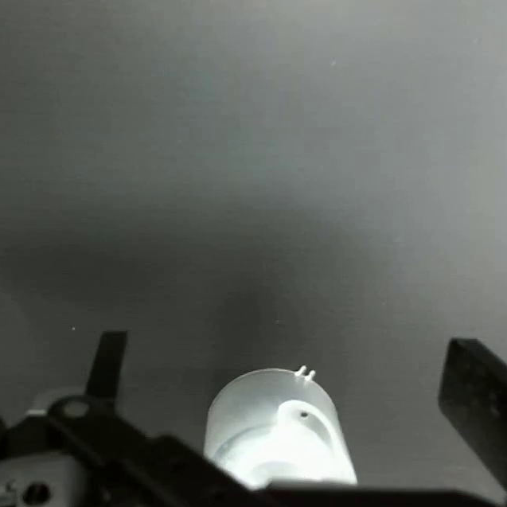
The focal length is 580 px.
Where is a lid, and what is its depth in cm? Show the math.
Pixel: (256, 414)
Endpoints: (205, 430), (340, 424)
Apparent size = sqrt((340 - 205)^2 + (430 - 424)^2) = 135 px
Real size ≈ 5.5 cm
Depth = focal length * real size / apparent size = 580 * 5.5 / 135 = 23.6 cm
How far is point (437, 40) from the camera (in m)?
0.220
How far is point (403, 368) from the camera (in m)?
0.258
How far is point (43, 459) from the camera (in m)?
0.111
